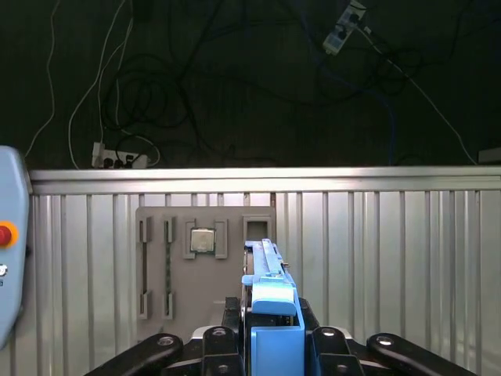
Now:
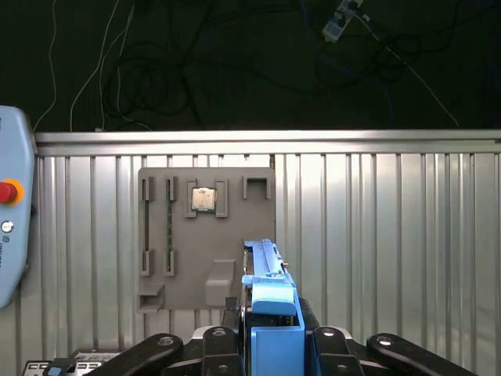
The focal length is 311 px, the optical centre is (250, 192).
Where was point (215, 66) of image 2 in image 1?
[215, 79]
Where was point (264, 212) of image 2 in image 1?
hidden
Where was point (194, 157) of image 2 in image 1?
[193, 196]
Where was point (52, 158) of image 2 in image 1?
[48, 196]
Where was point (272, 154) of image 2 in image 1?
[273, 192]
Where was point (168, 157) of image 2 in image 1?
[166, 195]
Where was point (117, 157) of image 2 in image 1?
[114, 195]
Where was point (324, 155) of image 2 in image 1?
[326, 193]
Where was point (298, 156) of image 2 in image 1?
[300, 194]
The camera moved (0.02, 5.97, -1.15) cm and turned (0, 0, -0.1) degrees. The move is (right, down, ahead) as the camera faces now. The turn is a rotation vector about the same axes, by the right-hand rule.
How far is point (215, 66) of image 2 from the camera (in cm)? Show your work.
Match in image 1: (215, 79)
Lens distortion: small
Without the rotation = (215, 79) rotated by (0, 0, 0.1) degrees = (215, 79)
Disparity in y = 79 - 66 = 13 px
Pixels from centre = 79 - 192 = -113 px
Depth = (focal length * move down - pixels from centre * move ahead) / disparity = (311 * 5.97 - (-113) * (-1.15)) / 13 = (1856.67 - 129.95) / 13 = 1726.72 / 13 = 132.8 cm
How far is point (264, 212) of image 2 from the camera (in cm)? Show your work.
Match in image 1: hidden, so can't triangulate
Depth by eye ≈ 47.7 cm
